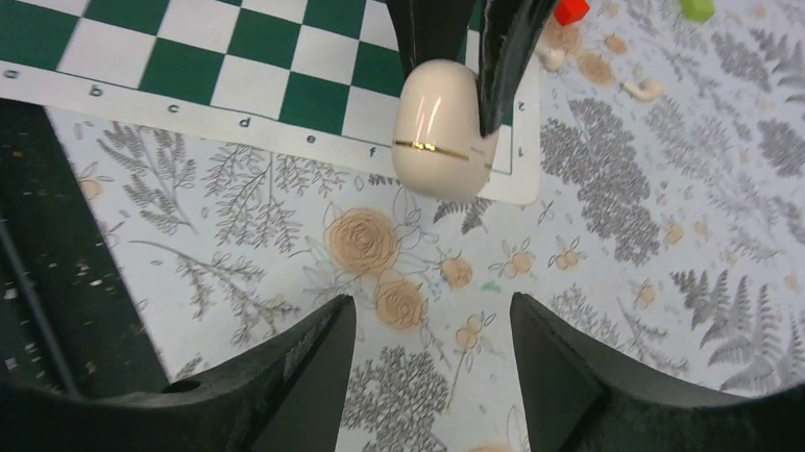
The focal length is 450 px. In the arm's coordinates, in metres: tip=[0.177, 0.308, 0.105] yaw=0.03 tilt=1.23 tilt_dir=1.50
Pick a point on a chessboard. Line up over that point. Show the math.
Chessboard: pixel (265, 72)
Going straight down, the gripper lands at: (381, 345)
Offset right in the picture ~ -0.076 m
Offset up in the picture ~ 0.158 m
Picture right, in the arm's axes = (cos(yaw), sin(yaw)) = (cos(0.03), sin(0.03)) = (1.000, 0.030)
Picture up, in the arm's axes = (-sin(yaw), cos(yaw)) = (-0.030, 1.000)
Move = offset right * picture right + offset up * picture up = -0.076 * (1.000, 0.030) + 0.158 * (-0.030, 1.000) = (-0.081, 0.156) m
New position = tip + move = (0.177, 0.308) + (-0.081, 0.156) = (0.096, 0.464) m
Length of the move = sqrt((-0.081)**2 + 0.156**2) = 0.176 m
Lined up before moving (within 0.02 m)? 0.176 >= 0.02, so no
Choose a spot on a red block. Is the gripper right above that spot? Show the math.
Red block: pixel (568, 16)
Going straight down, the gripper lands at: (381, 345)
Offset right in the picture ~ 0.137 m
Offset up in the picture ~ 0.257 m
Picture right, in the arm's axes = (cos(yaw), sin(yaw)) = (cos(0.03), sin(0.03)) = (1.000, 0.030)
Picture up, in the arm's axes = (-sin(yaw), cos(yaw)) = (-0.030, 1.000)
Move = offset right * picture right + offset up * picture up = 0.137 * (1.000, 0.030) + 0.257 * (-0.030, 1.000) = (0.129, 0.261) m
New position = tip + move = (0.177, 0.308) + (0.129, 0.261) = (0.306, 0.569) m
Length of the move = sqrt(0.129**2 + 0.261**2) = 0.291 m
Lined up (within 0.02 m)? 0.291 >= 0.02, so no
